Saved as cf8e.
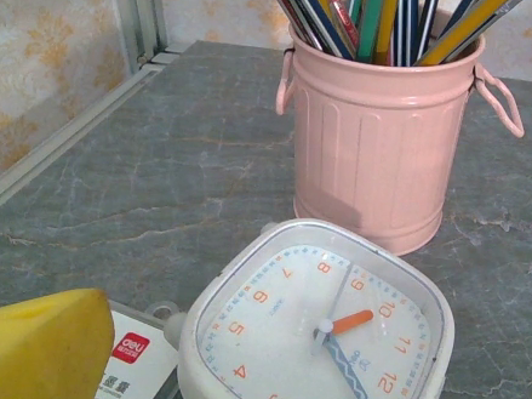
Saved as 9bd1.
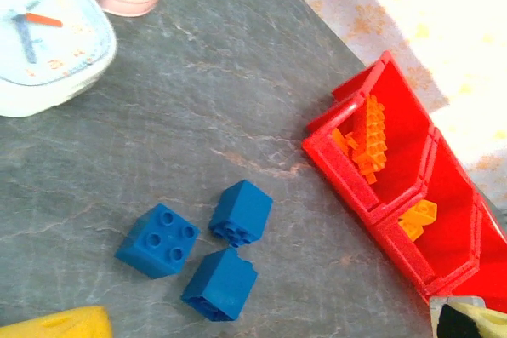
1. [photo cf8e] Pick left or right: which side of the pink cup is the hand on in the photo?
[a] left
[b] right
a
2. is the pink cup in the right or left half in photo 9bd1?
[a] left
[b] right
a
